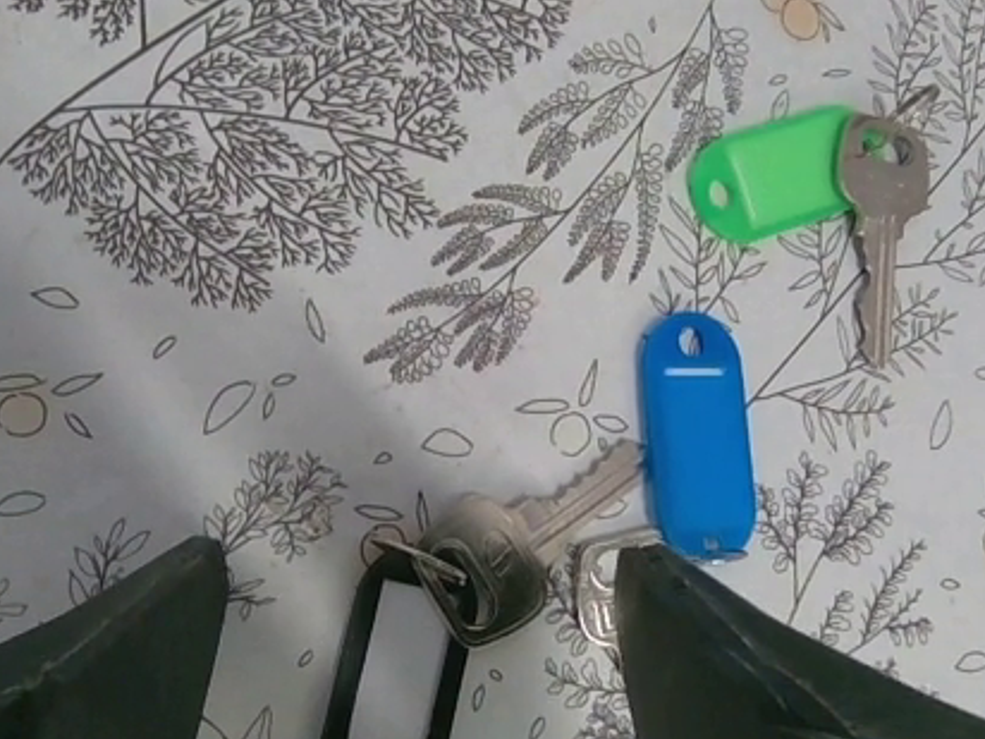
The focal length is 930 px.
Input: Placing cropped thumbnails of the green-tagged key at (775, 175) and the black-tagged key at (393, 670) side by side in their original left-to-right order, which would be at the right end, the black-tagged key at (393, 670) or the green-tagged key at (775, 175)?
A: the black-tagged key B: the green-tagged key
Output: B
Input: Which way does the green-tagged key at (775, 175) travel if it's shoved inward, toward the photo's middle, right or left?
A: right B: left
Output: B
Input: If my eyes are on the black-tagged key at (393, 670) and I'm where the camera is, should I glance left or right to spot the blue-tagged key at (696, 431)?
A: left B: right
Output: B
